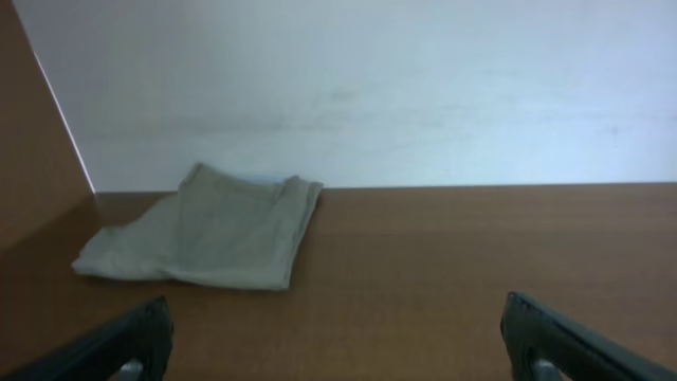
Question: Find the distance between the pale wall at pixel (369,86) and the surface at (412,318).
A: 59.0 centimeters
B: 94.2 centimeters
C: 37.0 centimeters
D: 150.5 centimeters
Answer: C

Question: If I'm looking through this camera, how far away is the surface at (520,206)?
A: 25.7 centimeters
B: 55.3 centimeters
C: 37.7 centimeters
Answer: B

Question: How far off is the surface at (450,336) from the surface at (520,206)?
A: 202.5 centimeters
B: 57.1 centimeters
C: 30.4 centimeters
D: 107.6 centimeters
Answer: C

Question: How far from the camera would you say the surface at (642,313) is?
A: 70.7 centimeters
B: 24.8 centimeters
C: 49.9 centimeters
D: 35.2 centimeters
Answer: D

